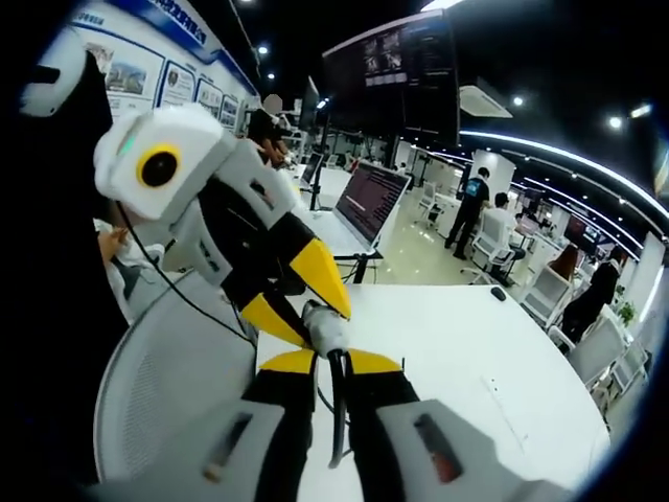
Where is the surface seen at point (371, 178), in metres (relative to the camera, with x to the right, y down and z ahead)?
(0.131, -0.255, 0.724)

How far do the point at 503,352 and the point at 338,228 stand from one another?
0.73 meters

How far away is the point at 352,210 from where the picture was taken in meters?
0.77

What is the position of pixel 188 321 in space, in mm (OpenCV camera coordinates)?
(-210, 101, 258)

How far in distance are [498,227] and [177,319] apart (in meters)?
2.86

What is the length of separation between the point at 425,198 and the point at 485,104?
2.44 meters

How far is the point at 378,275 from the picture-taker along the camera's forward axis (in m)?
2.35

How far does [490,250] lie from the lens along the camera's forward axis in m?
2.25

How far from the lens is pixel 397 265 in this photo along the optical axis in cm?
263.9

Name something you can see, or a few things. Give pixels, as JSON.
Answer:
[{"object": "black cable", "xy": [337, 413]}]

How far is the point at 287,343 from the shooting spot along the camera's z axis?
1.555 ft

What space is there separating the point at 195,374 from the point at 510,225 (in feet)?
9.67

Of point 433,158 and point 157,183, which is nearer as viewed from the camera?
point 157,183

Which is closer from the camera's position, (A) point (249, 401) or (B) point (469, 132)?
(A) point (249, 401)

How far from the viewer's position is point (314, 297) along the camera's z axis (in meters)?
0.64

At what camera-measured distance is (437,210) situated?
13.467 feet

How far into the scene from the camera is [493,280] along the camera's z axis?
255.7 cm

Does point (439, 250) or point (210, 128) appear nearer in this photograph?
point (210, 128)
